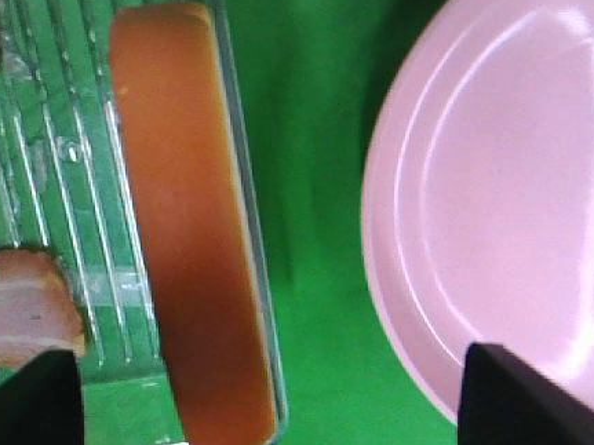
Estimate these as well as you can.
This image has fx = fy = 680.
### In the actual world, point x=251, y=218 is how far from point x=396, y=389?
0.092 metres.

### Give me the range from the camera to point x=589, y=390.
0.273 metres.

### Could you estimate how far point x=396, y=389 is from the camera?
0.278 metres.

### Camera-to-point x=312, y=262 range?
0.264 metres.

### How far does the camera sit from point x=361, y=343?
0.273 metres.

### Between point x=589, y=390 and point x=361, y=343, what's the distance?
0.089 metres.

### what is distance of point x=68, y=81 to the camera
0.243 metres.

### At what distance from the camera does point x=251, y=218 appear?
0.256 metres.

